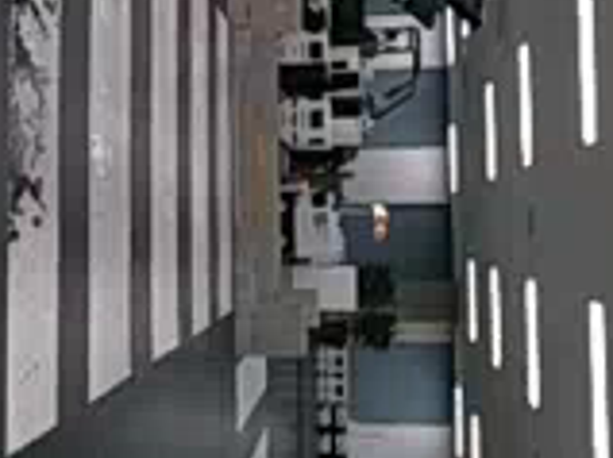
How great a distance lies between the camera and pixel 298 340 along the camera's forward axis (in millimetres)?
6697

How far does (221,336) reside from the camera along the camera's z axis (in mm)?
5996

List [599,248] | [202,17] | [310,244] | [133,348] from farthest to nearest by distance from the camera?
[310,244] > [599,248] > [202,17] > [133,348]

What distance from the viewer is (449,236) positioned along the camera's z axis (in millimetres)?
13161

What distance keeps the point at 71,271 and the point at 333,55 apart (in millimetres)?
7243

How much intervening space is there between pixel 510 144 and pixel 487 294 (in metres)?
2.350

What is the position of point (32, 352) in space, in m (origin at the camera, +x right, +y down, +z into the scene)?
(-0.857, 0.386, 2.562)

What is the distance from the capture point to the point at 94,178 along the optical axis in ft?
10.258

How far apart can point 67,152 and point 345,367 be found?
10952 mm

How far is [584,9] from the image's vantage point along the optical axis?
249.68 inches

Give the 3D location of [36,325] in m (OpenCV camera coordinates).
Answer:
(-0.853, 0.305, 2.583)

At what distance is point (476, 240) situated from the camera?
38.833 ft

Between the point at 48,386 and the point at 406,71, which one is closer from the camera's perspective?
the point at 48,386

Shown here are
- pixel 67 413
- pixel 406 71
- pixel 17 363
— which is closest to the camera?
pixel 17 363

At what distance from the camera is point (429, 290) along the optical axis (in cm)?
1324.6

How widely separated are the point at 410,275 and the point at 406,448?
2651 mm

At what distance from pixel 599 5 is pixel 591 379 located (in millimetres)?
2689

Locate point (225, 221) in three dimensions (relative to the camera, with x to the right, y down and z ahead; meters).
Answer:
(-0.608, -0.060, 6.120)

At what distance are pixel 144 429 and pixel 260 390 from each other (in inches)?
165.98

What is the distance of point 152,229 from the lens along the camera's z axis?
403.6cm

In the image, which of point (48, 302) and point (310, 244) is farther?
point (310, 244)

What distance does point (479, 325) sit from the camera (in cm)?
1185.9
